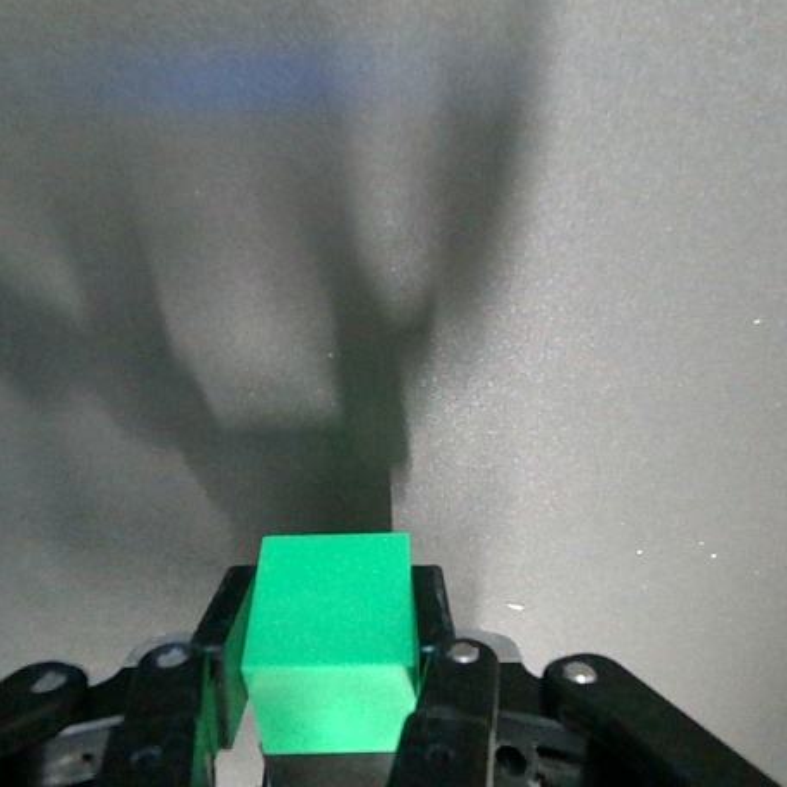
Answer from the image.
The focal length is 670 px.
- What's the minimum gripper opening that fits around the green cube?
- The width of the green cube is 0.034 m.
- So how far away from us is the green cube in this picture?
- The camera is separated from the green cube by 0.132 m.
